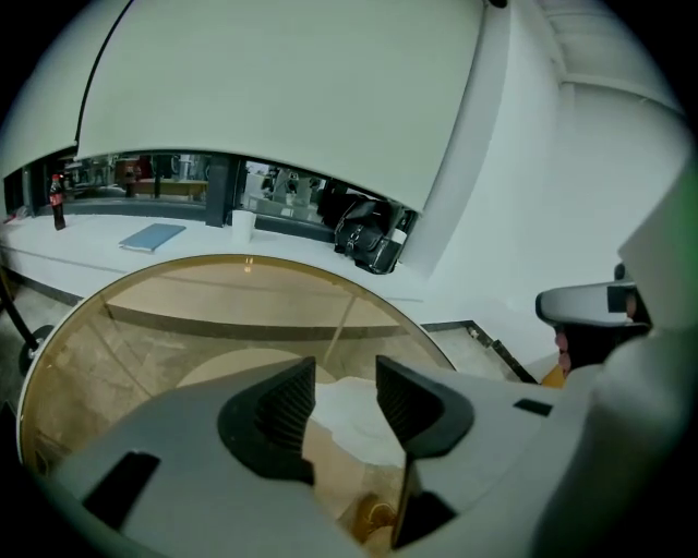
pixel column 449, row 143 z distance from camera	60 cm.
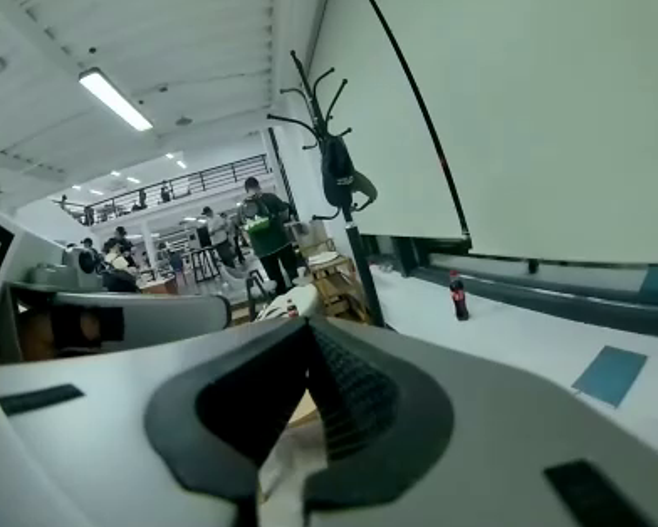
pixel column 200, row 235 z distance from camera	440 cm.
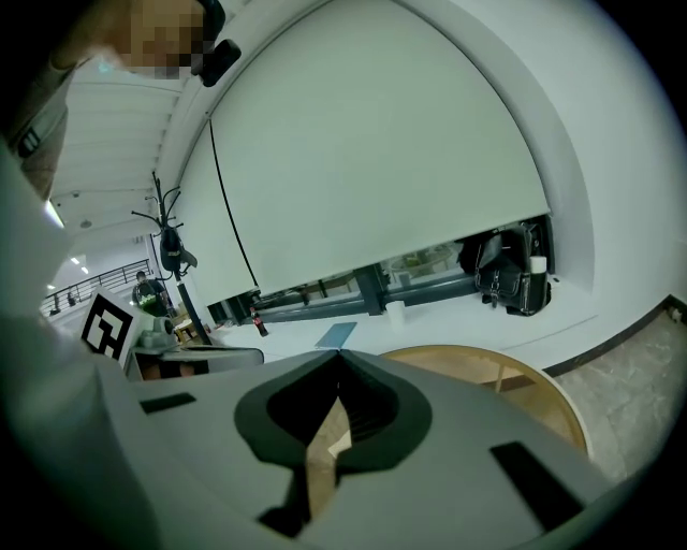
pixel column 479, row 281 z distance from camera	53 cm.
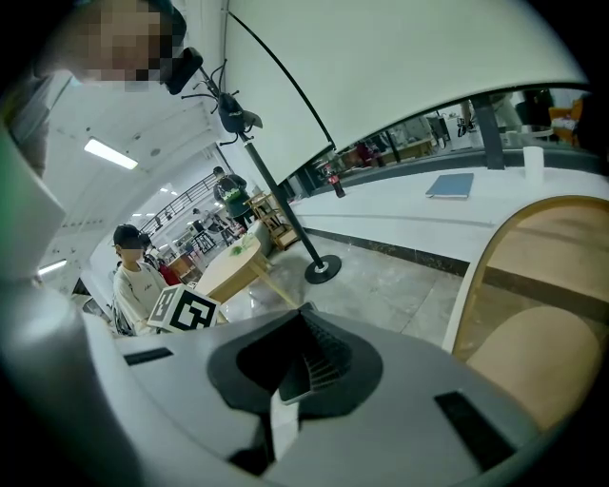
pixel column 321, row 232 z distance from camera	150 cm.
